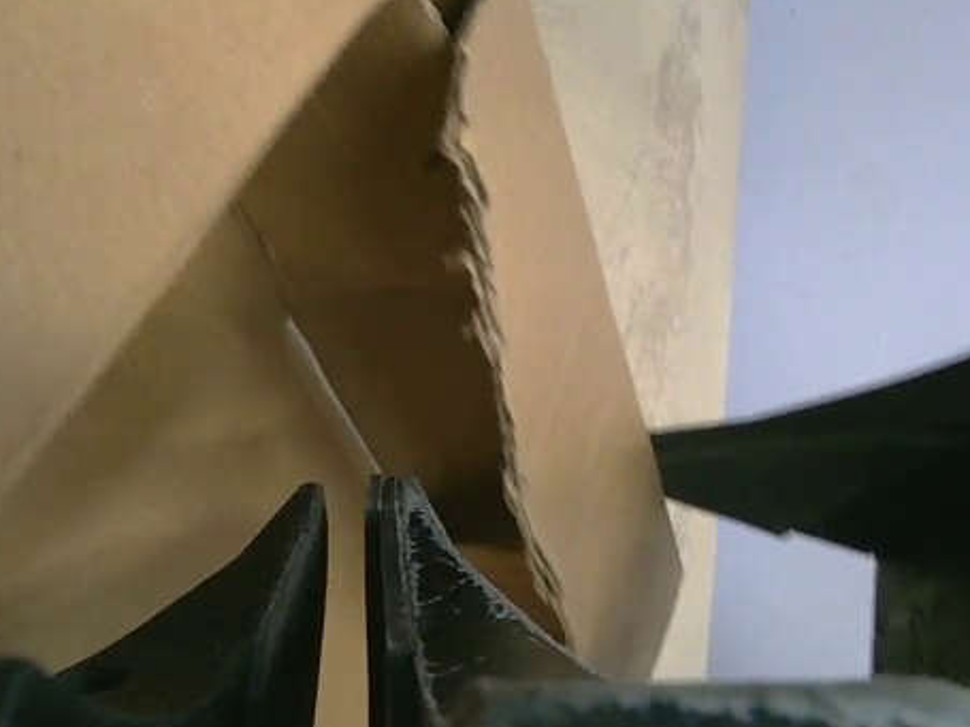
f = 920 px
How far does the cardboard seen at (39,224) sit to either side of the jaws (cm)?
2.3 to the left
